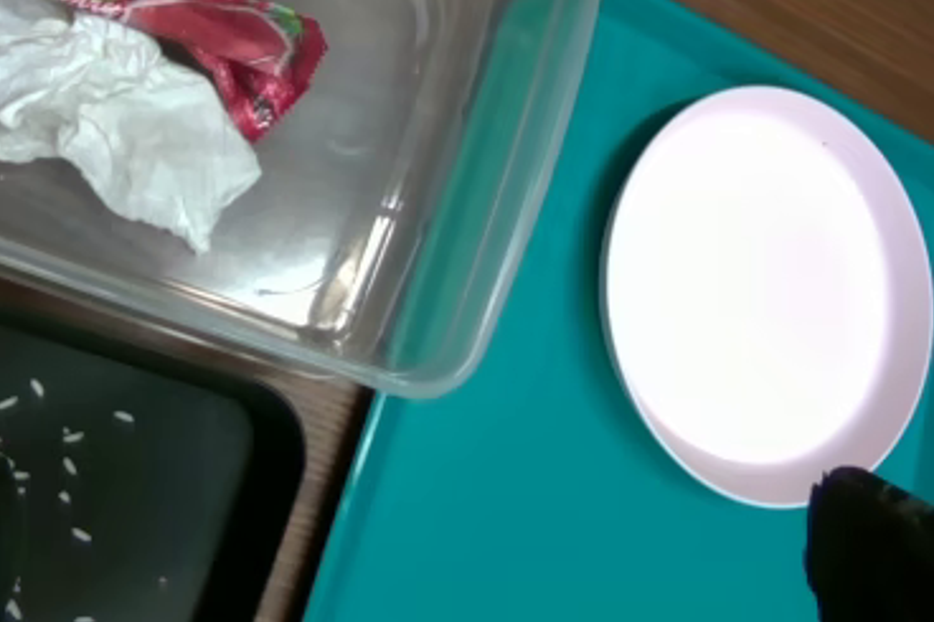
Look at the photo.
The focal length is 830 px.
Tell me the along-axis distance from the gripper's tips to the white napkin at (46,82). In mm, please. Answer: Roughly 177 mm.
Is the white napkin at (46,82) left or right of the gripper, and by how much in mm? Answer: 116 mm to the left.
